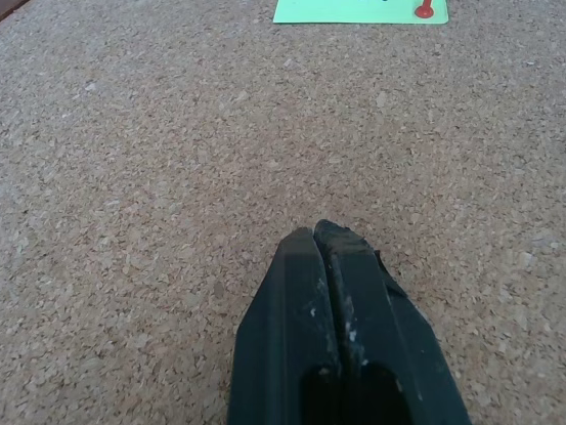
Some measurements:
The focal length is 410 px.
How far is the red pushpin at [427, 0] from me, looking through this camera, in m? 0.175 metres
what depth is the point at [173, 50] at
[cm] 16.7 centimetres
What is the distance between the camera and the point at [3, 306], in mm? 104 millimetres
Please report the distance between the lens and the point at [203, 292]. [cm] 10.2 centimetres
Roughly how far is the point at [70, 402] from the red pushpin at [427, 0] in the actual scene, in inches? 7.7 inches
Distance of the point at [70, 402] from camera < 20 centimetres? Yes
